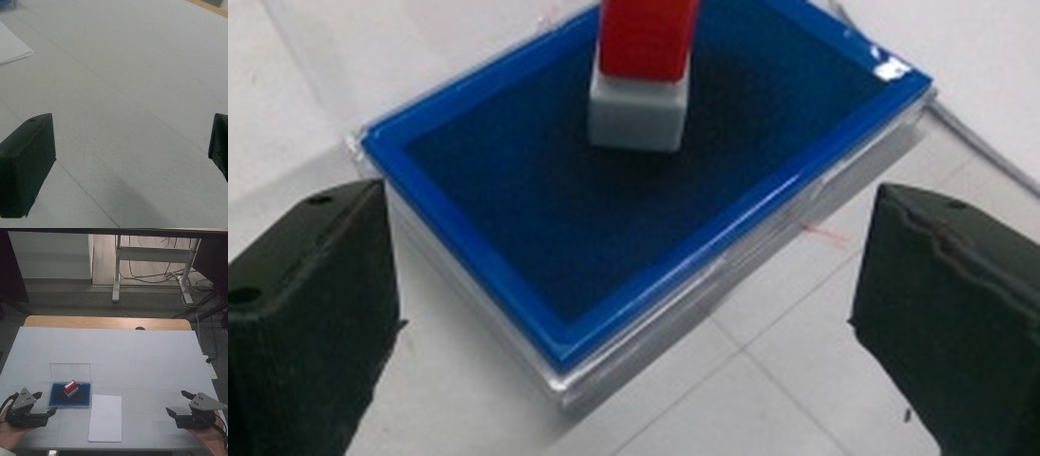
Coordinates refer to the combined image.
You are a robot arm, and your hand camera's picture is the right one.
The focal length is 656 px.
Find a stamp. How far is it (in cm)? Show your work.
Position in the image: (646, 38)
Edge pixels: (602, 30), (692, 40)
Size in the image = √((692 − 602)² + (40 − 30)²) = 91 px
True size ≈ 1.9 cm
Distance = focal length × true size ÷ size in the image = 656 × 1.9 ÷ 91 = 13.7 cm
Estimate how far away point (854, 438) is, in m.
0.143
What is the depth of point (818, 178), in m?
0.163
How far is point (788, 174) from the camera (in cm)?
16.2
